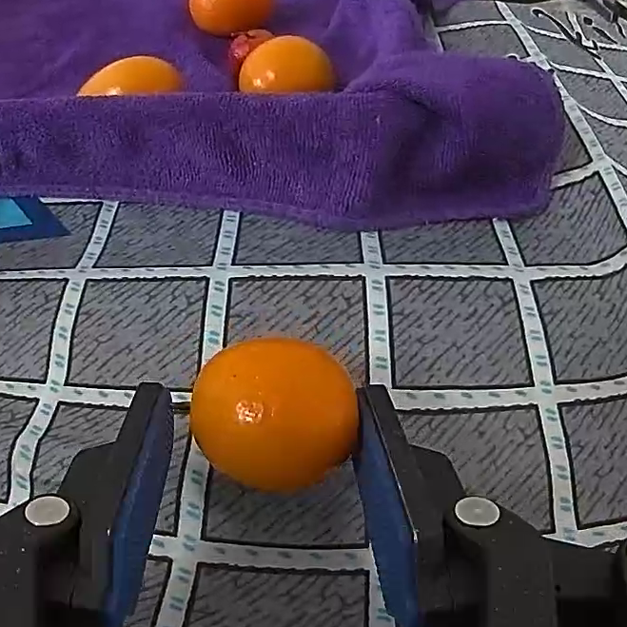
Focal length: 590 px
Not the length, the width: how wide is the orange at x=274, y=403? In m, please.
Answer:
0.032 meters
